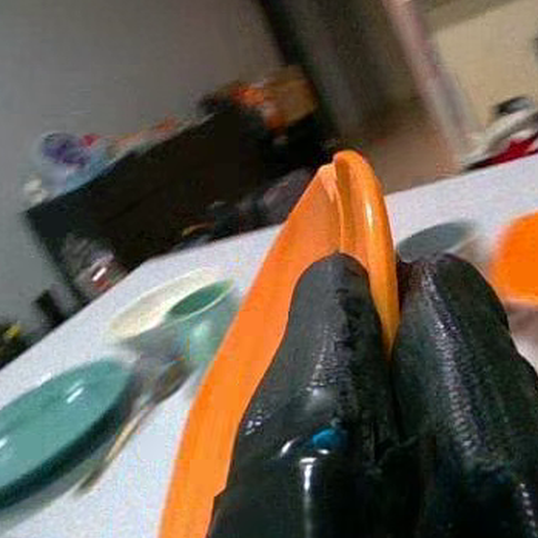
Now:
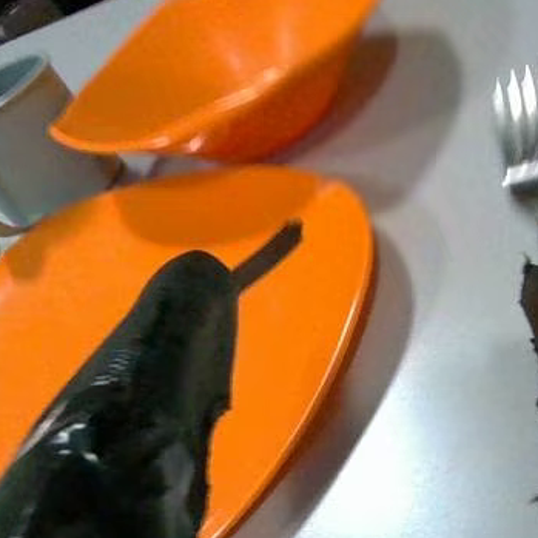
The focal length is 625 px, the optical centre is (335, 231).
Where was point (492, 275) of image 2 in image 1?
out of view
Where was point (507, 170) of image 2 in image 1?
out of view
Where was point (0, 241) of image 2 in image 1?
hidden
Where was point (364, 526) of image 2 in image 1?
out of view
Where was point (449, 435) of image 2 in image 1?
out of view
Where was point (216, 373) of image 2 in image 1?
on the gripper
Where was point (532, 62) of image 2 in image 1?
out of view
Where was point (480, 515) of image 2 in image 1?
out of view
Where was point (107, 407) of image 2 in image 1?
on the gripper
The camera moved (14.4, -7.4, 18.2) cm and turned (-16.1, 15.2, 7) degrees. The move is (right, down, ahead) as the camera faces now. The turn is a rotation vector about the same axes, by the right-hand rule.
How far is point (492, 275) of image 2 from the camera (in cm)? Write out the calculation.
Same point in image 1: out of view, so can't triangulate
Estimated depth ≈ 21.3 cm
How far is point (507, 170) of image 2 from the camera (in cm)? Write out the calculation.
Same point in image 1: out of view, so can't triangulate
Estimated depth ≈ 24.8 cm
